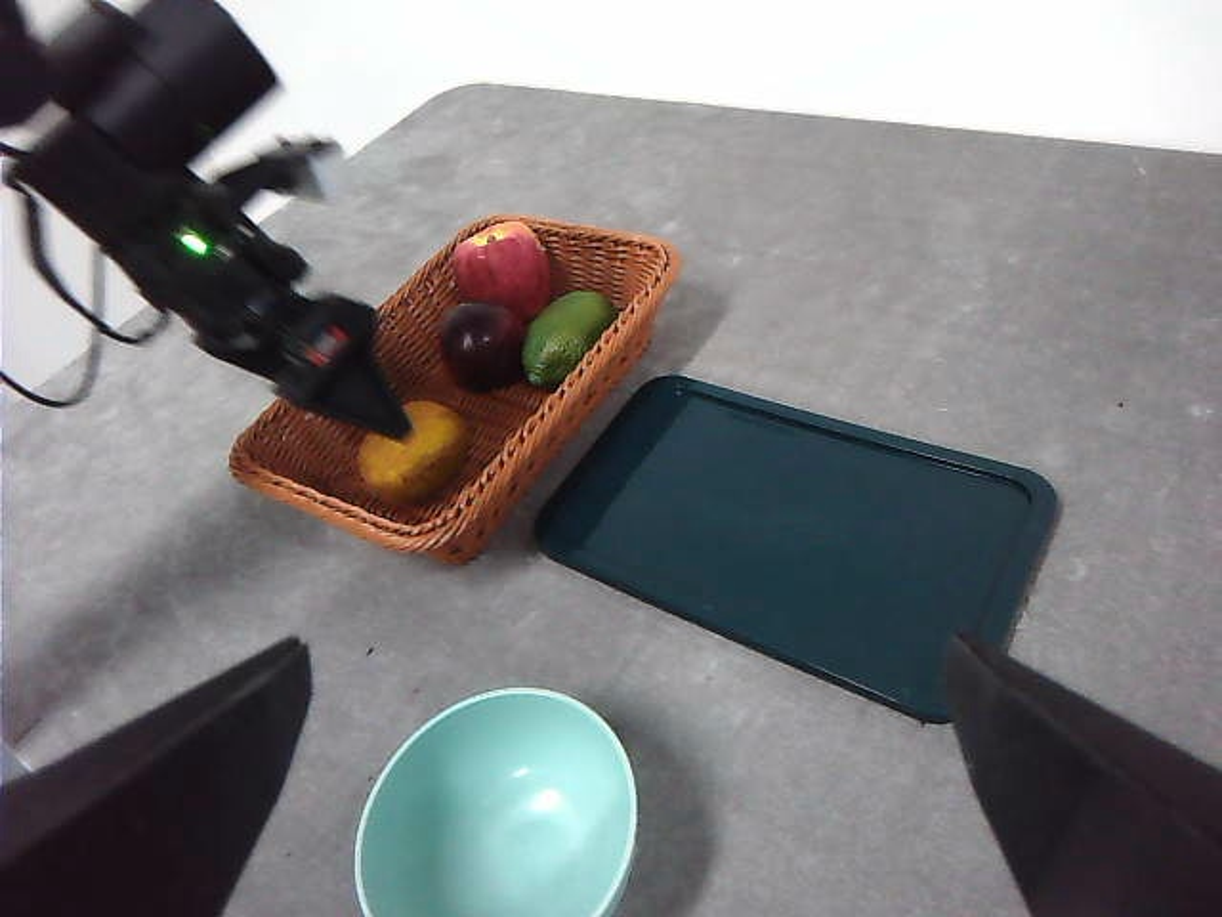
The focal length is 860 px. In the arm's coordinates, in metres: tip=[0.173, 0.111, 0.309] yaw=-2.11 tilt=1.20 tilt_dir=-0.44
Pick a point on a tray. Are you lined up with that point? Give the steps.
Tray: pixel (833, 545)
Going straight down, the gripper lands: below the image
Offset right in the image ≈ 0.049 m
Offset up in the image ≈ 0.243 m
Image right, in the arm's axes = (cos(yaw), sin(yaw)) = (cos(-2.11), sin(-2.11)) = (-0.513, -0.858)
Image up, in the arm's axes = (-sin(yaw), cos(yaw)) = (0.858, -0.513)
Move = offset right × image right + offset up × image up = 0.049 × (-0.513, -0.858) + 0.243 × (0.858, -0.513) = (0.183, -0.167) m
New position = tip + move = (0.173, 0.111) + (0.183, -0.167) = (0.356, -0.056) m
Length of the move = √(0.183² + (-0.167)²) = 0.248 m
Lined up (within 0.02 m)? 0.248 ≥ 0.02, so no
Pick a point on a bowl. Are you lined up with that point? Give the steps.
Bowl: pixel (499, 812)
Going straight down, the gripper lands: below the image
Offset right in the image ≈ -0.128 m
Offset up in the image ≈ 0.111 m
Image right, in the arm's axes = (cos(yaw), sin(yaw)) = (cos(-2.11), sin(-2.11)) = (-0.513, -0.858)
Image up, in the arm's axes = (-sin(yaw), cos(yaw)) = (0.858, -0.513)
Move = offset right × image right + offset up × image up = -0.128 × (-0.513, -0.858) + 0.111 × (0.858, -0.513) = (0.161, 0.053) m
New position = tip + move = (0.173, 0.111) + (0.161, 0.053) = (0.334, 0.164) m
Length of the move = √(0.161² + 0.053²) = 0.169 m
Lined up (within 0.02 m)? 0.169 ≥ 0.02, so no
